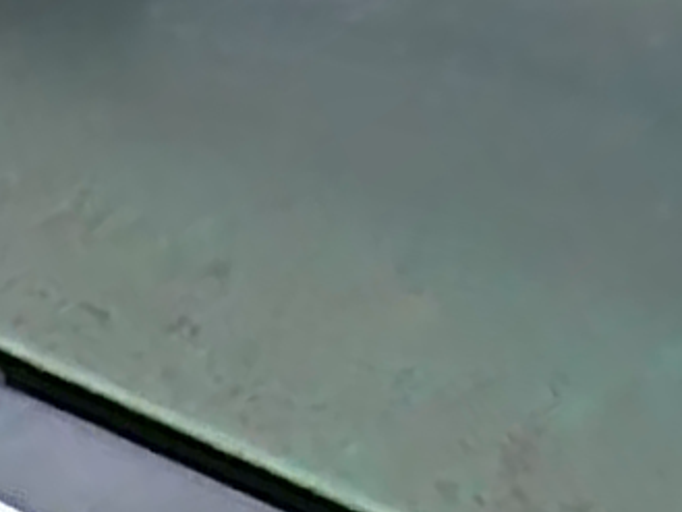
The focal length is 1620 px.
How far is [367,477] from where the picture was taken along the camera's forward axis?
41.6cm

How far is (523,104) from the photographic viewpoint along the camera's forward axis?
25.68 inches

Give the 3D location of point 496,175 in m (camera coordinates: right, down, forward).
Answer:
(0.057, -0.029, 0.590)

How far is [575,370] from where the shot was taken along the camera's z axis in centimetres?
46.9

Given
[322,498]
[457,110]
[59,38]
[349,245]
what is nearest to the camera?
[322,498]

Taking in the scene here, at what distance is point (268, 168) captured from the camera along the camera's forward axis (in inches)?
23.39

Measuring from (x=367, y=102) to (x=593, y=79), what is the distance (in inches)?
3.90

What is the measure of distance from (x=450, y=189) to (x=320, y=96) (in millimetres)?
102

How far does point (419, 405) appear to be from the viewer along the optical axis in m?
0.447

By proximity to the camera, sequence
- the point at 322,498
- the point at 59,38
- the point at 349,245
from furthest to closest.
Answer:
the point at 59,38 → the point at 349,245 → the point at 322,498

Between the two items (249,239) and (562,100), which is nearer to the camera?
(249,239)

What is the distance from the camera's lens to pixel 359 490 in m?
0.411

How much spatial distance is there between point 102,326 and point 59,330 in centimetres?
1.3

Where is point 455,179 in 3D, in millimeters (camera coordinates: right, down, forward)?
(41, -28, 584)

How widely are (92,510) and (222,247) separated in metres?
0.157

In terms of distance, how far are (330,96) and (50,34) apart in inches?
5.83

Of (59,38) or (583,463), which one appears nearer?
(583,463)

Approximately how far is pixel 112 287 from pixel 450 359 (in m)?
0.109

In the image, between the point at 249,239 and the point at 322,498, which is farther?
the point at 249,239

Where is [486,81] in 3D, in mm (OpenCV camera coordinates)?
(60, -72, 671)

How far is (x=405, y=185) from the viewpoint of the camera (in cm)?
58.2

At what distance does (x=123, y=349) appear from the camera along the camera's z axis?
0.473m

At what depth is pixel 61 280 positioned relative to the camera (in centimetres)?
50.6
